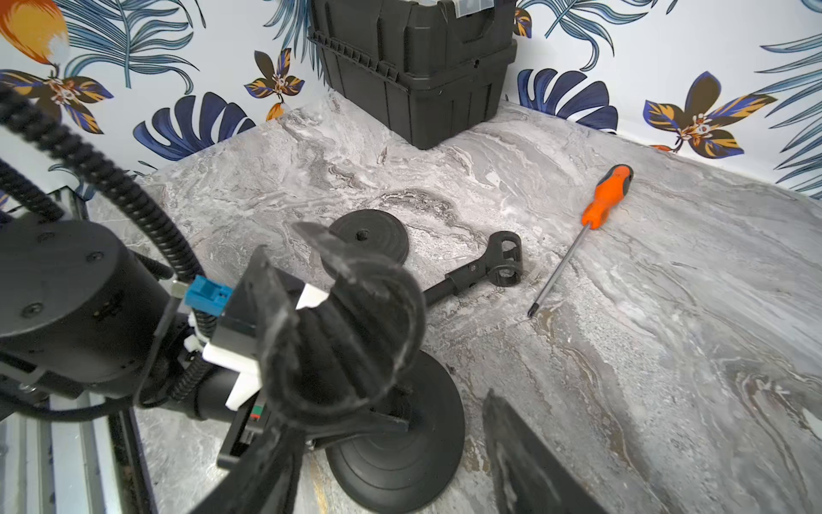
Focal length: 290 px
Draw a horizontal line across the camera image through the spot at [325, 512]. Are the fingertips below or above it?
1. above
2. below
1.
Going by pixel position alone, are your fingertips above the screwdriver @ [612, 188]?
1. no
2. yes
1.
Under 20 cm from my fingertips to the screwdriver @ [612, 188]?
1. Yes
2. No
2.
